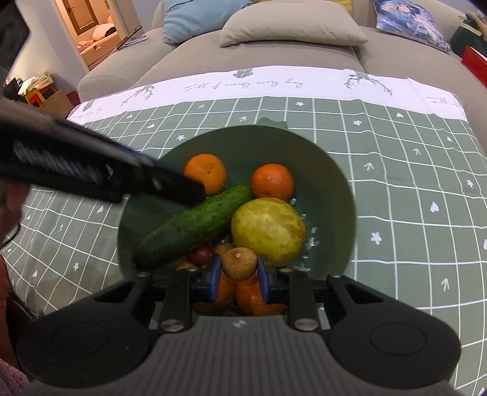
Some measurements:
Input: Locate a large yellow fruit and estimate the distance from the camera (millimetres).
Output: (267, 229), 180 millimetres
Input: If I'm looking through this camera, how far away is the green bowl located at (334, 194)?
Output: 181 millimetres
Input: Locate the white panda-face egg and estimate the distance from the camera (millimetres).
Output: no white panda-face egg visible
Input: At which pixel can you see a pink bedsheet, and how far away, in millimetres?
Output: not in frame
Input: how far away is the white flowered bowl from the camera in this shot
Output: can't see any white flowered bowl
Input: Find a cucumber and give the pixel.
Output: (194, 225)
